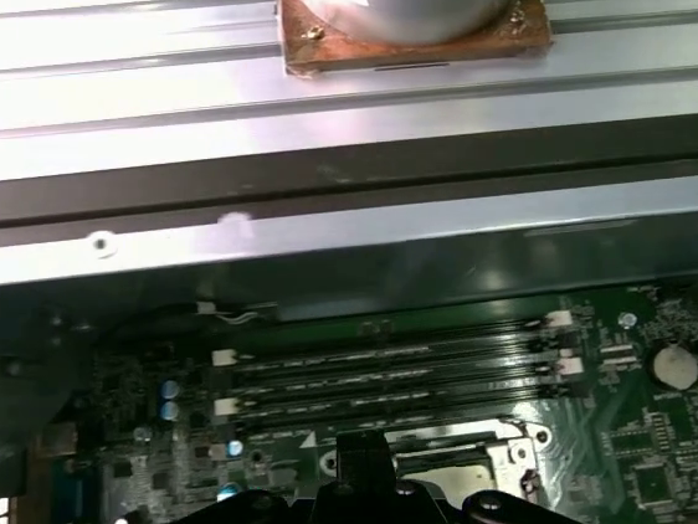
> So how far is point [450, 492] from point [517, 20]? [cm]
Around 25.7 centimeters
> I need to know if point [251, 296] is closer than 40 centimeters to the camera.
Yes
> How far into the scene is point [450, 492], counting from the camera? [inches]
Around 8.1 inches
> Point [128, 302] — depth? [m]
Around 0.161 meters
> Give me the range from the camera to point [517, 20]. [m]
Around 0.288 meters
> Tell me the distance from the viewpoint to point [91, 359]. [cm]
Around 22.0 centimeters
